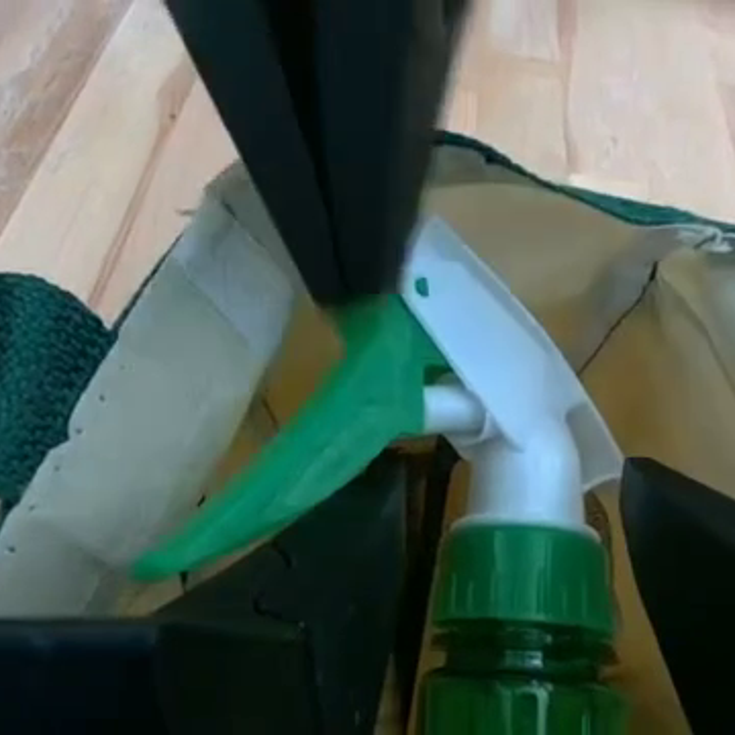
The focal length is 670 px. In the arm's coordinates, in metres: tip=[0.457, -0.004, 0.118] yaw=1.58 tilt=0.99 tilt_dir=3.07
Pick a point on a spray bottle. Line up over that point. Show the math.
Spray bottle: pixel (505, 533)
Going straight down, the gripper lands at: (511, 486)
Gap right in the image ≈ -0.001 m
Gap up in the image ≈ -0.008 m
Image right, in the arm's axes = (cos(yaw), sin(yaw)) = (cos(1.58), sin(1.58)) = (-0.009, 1.000)
Image up, in the arm's axes = (-sin(yaw), cos(yaw)) = (-1.000, -0.009)
Move = gap right · image right + gap up · image up = -0.001 · (-0.009, 1.000) + (-0.008) · (-1.000, -0.009) = (0.008, -0.001) m
Target = tip + move = (0.457, -0.004) + (0.008, -0.001) = (0.465, -0.005) m
Length of the move = √(0.008² + (-0.001)²) = 0.008 m
Lined up before the move (within 0.02 m)? 0.008 < 0.02, so yes
